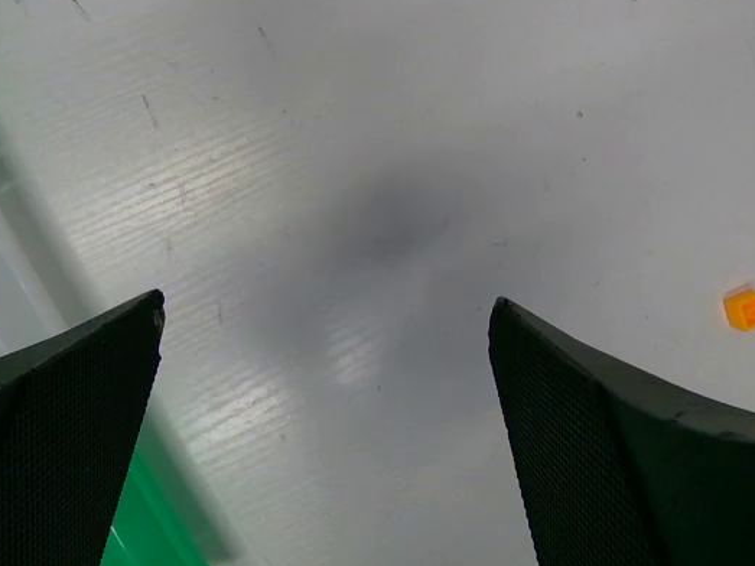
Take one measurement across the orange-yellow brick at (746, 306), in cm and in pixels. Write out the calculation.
Physical span ≈ 2.0 cm
Opposite edges: (742, 291), (754, 328)
Span in pixels = sqrt((754 - 742)^2 + (328 - 291)^2) = 39 px
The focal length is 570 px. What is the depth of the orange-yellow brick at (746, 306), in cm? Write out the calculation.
Distance = focal length * physical span / span in pixels = 570 * 2.0 / 39 = 29.2 cm
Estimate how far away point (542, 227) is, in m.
0.288
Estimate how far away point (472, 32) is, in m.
0.277
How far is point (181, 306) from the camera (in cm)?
27.4
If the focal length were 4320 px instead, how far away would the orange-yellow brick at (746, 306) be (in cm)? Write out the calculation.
Distance = focal length * physical span / span in pixels = 4320 * 2.0 / 39 = 221.5 cm
